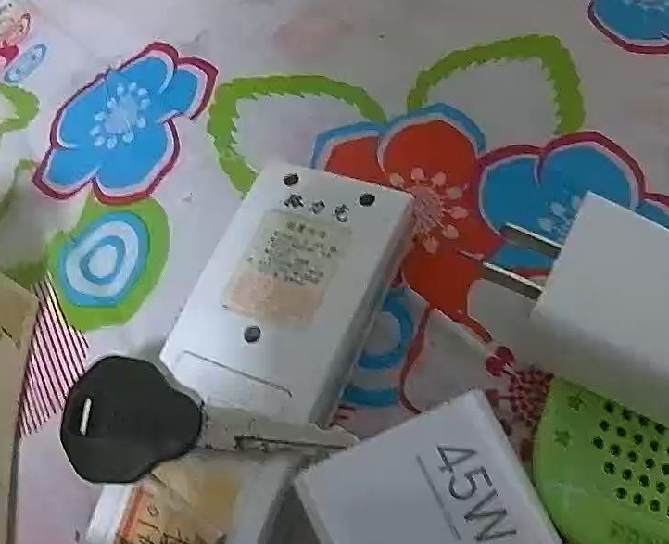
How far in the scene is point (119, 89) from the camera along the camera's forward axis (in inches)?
8.74

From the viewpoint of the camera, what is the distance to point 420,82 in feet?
0.634

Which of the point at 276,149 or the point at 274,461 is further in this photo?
the point at 276,149

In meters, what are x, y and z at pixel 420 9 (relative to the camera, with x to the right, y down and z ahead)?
(0.030, -0.109, 0.214)

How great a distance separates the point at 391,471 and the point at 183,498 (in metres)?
0.050

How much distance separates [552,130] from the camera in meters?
0.175

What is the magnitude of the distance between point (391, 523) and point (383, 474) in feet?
0.034

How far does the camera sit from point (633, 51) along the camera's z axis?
0.189m

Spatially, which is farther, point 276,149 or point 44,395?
point 276,149

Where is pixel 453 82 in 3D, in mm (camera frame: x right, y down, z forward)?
(39, -68, 191)

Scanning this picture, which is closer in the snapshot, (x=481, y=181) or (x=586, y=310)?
(x=586, y=310)

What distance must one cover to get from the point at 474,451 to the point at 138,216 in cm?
13.7

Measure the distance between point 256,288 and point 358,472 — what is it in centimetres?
5.4

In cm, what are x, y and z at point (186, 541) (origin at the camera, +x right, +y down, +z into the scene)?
(-3.6, 5.9, 11.6)

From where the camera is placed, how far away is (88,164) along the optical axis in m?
0.206

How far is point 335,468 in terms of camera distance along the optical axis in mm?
113

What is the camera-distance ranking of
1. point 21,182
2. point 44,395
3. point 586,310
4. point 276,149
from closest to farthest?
point 586,310 → point 44,395 → point 276,149 → point 21,182

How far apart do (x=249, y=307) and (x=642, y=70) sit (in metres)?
0.165

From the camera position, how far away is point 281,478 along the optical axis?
0.119 metres

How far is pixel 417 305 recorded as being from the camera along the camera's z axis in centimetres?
15.4

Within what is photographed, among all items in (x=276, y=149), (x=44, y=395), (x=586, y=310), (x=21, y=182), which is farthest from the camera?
(x=21, y=182)

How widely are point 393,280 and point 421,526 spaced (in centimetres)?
7.3

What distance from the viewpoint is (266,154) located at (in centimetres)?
18.8
